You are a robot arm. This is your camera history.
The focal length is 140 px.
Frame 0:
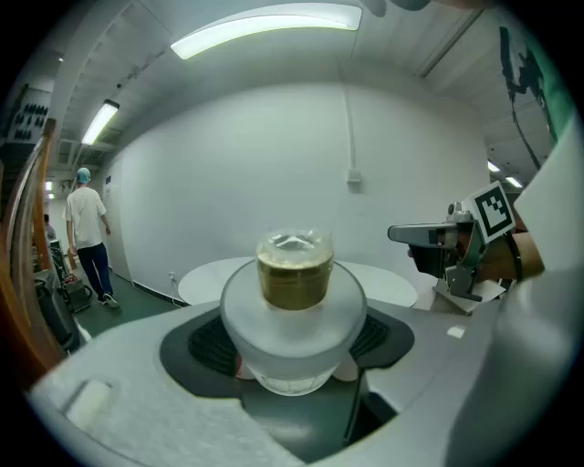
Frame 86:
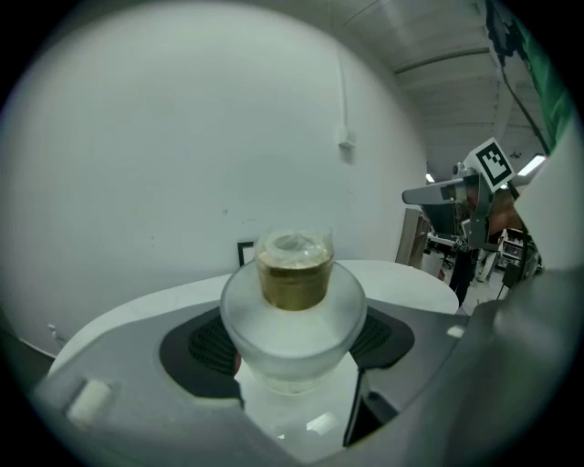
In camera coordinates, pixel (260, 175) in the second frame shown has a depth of 17.5 in.
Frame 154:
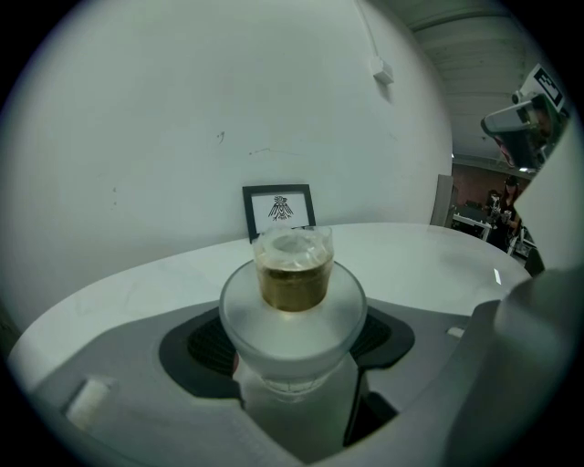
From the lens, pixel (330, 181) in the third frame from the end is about 36.0 in away.
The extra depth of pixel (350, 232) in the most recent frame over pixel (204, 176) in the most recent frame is 5.2 in.
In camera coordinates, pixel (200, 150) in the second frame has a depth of 13.3 in.
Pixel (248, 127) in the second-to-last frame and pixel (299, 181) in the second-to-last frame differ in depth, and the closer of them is pixel (248, 127) in the second-to-last frame.
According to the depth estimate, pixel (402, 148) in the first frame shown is 32.3 in from the camera.
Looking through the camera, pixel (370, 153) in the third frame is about 15.2 in away.
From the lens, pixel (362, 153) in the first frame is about 34.1 in away.
